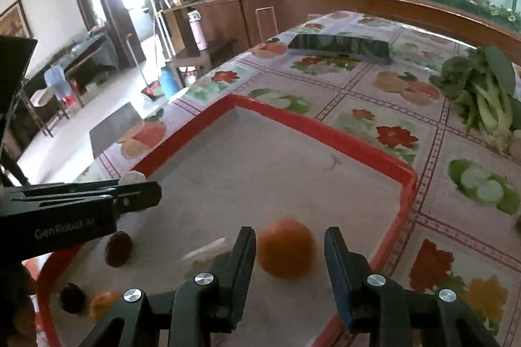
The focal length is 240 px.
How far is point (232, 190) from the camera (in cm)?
19.6
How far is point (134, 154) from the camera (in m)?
0.24
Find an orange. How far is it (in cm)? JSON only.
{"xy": [287, 253], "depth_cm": 12.8}
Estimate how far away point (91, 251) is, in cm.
16.5
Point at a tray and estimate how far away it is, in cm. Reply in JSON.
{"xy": [368, 149], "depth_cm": 17.2}
